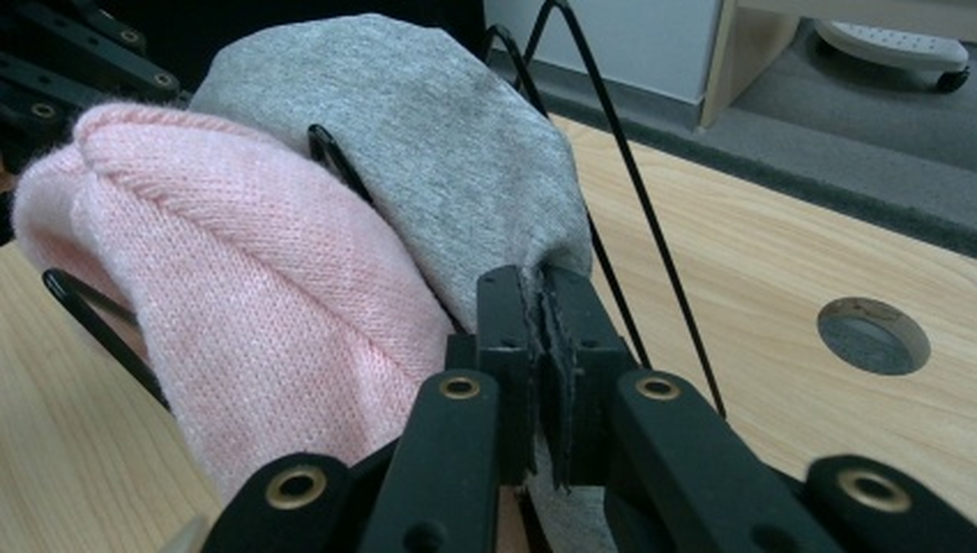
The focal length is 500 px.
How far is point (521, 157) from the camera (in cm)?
11.5
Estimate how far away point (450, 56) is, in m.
0.13
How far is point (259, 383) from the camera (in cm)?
9.4
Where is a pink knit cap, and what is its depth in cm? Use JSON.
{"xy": [206, 224], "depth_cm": 9.4}
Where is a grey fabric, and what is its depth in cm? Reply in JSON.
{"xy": [392, 109], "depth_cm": 11.8}
